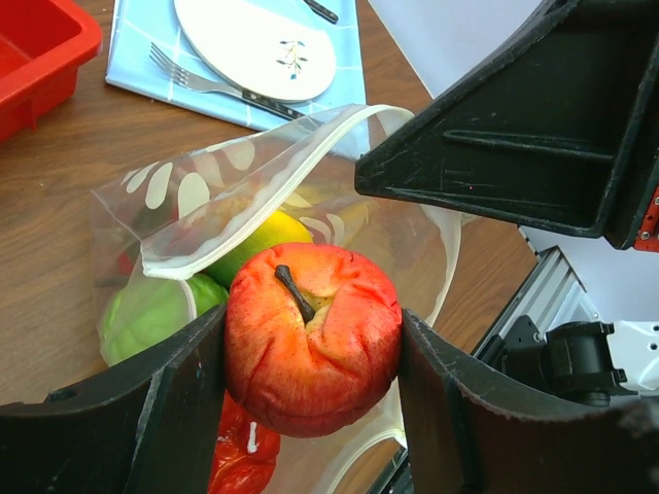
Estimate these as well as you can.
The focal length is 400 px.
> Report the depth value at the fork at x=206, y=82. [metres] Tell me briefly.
In this image, the depth of the fork at x=206, y=82 is roughly 0.431 m.
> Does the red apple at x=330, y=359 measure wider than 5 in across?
no
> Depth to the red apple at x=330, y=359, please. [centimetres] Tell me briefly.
The distance from the camera to the red apple at x=330, y=359 is 11.4 cm.
